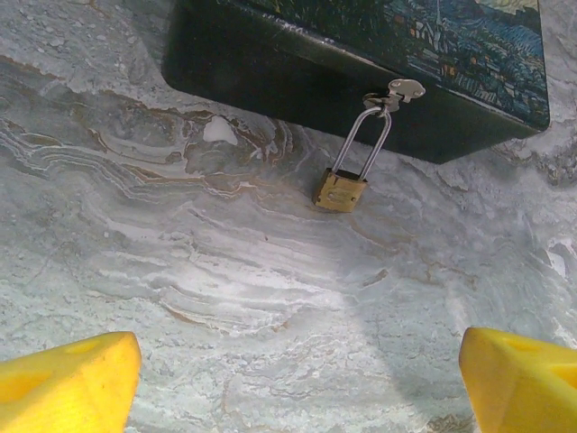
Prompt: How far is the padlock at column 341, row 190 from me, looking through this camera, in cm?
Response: Approx. 23.1 cm

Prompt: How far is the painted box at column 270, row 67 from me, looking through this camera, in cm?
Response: Approx. 18.2 cm

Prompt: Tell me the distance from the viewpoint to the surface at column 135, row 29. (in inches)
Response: Approx. 8.2 in

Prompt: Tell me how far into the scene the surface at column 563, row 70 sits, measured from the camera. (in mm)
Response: Approx. 431 mm

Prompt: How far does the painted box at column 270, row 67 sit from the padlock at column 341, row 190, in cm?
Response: Approx. 8.9 cm

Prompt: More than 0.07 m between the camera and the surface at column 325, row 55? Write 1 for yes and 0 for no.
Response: 1

